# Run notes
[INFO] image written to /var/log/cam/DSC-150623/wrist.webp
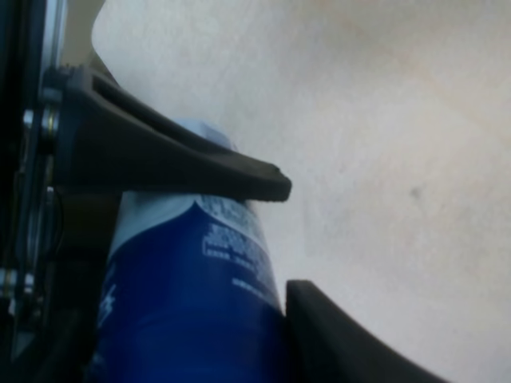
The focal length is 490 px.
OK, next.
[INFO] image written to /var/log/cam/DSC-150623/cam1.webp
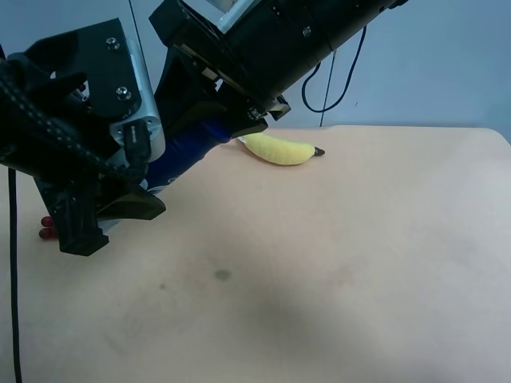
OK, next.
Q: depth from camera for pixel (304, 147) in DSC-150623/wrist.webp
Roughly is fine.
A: 47 cm
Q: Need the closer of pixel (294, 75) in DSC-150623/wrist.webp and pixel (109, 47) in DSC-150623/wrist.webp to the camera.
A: pixel (294, 75) in DSC-150623/wrist.webp
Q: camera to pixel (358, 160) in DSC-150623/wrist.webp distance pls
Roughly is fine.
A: 43 cm
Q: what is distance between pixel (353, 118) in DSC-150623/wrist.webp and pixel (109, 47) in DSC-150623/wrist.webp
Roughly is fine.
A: 41 cm
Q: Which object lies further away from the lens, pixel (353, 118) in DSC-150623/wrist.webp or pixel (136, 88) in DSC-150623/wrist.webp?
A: pixel (136, 88) in DSC-150623/wrist.webp
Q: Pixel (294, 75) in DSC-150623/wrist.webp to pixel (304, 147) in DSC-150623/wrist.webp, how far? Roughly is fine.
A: 7 cm
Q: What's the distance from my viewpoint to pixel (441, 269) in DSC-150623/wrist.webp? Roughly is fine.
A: 38 cm
